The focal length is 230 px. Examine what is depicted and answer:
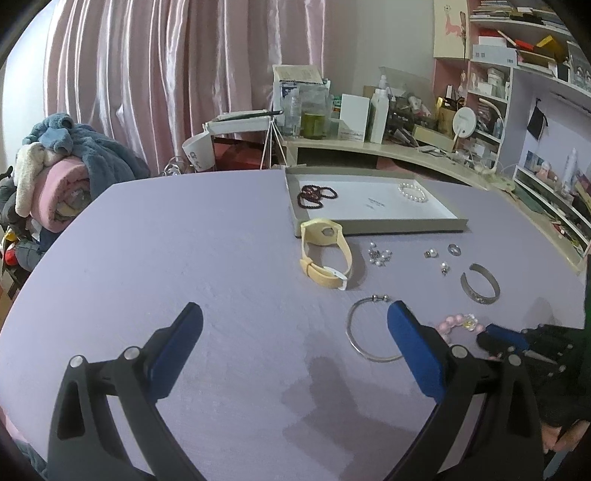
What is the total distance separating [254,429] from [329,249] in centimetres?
21.2

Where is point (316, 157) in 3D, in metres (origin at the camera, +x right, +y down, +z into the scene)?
(0.077, -0.311, 0.820)

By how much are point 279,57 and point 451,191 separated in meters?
0.948

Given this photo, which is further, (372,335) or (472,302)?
(472,302)

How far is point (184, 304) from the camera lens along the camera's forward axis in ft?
0.662

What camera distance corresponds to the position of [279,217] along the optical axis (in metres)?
0.332

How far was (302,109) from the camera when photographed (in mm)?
740

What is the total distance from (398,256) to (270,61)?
106.8cm

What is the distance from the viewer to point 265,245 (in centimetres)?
27.9

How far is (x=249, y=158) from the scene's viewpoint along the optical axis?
77.6cm

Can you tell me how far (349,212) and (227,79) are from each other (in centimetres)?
90.8

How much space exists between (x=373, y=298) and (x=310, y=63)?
1107 mm

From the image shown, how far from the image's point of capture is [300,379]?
153mm

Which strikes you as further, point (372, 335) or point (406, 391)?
point (372, 335)

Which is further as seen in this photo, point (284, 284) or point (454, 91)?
point (454, 91)

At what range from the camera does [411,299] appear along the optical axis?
21.6cm

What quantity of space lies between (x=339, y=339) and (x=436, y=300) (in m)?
0.122

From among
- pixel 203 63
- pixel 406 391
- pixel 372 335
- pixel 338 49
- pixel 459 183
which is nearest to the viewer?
pixel 406 391

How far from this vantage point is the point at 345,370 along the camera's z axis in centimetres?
15.8

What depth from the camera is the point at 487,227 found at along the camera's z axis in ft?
1.142

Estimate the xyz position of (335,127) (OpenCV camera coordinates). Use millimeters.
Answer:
(155, -435, 801)

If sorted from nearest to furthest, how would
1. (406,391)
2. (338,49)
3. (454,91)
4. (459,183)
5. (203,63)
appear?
(406,391) → (459,183) → (203,63) → (338,49) → (454,91)

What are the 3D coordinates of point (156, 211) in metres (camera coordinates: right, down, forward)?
(-0.238, -0.050, 0.341)
